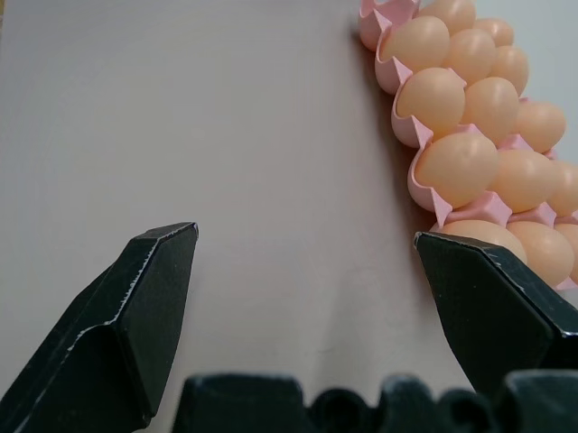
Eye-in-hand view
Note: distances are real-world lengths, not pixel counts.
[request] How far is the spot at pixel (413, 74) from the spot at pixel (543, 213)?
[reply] 11.7 cm
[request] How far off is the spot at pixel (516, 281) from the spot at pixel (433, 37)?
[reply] 20.4 cm
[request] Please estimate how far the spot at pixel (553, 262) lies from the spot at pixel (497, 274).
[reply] 16.3 cm
